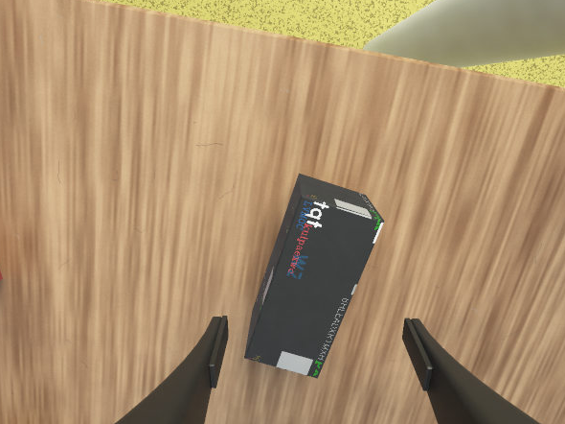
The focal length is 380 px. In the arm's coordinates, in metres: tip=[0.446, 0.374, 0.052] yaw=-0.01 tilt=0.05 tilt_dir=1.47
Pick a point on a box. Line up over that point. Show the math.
Box: pixel (311, 275)
Spot straight below the gripper: (312, 297)
Error right in the picture ~ -0.001 m
Error up in the picture ~ 0.011 m
Picture right, in the arm's axes = (cos(yaw), sin(yaw)) = (cos(-0.01), sin(-0.01)) = (1.000, -0.010)
Picture up, in the arm's axes = (-sin(yaw), cos(yaw)) = (0.010, 1.000)
Move = error right * picture right + error up * picture up = -0.001 * (1.000, -0.010) + 0.011 * (0.010, 1.000) = (-0.001, 0.011) m
New position = tip + move = (0.446, 0.374) + (-0.001, 0.011) = (0.445, 0.385) m
Distance to move = sqrt((-0.001)**2 + 0.011**2) = 0.011 m
Lined up already (within 0.02 m)? 0.011 < 0.02, so yes
